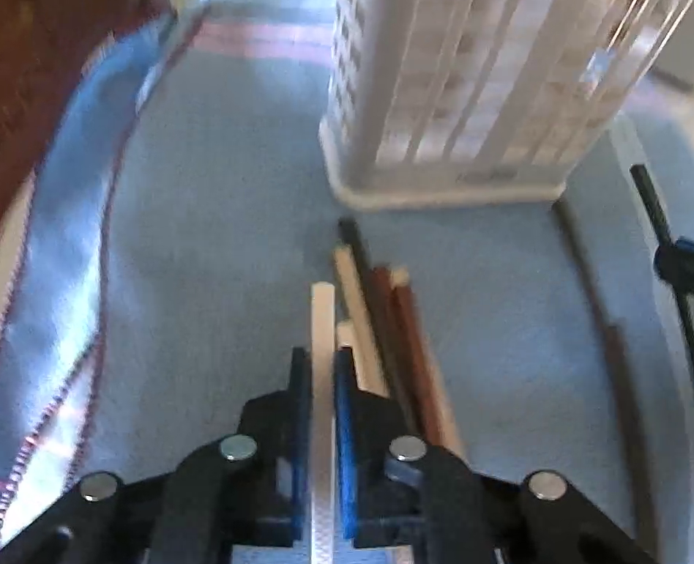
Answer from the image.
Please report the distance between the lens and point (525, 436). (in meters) 0.168m
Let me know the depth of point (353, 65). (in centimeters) 15.8cm
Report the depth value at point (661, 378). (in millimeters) 190mm
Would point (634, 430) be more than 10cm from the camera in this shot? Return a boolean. true
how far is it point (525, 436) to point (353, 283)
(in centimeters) 9.7cm
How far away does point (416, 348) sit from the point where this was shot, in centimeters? 17.7cm
